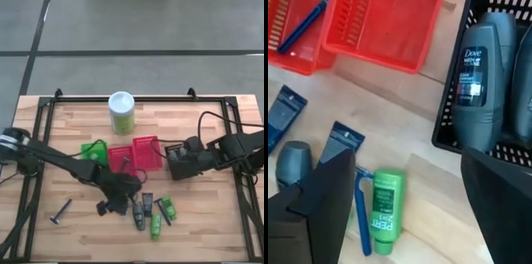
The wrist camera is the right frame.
end effector lateral offset to the black basket seen at [519, 151] - 12.0 cm right
jaw tips to the black basket seen at [519, 151] forward along the tool axis - 13.9 cm
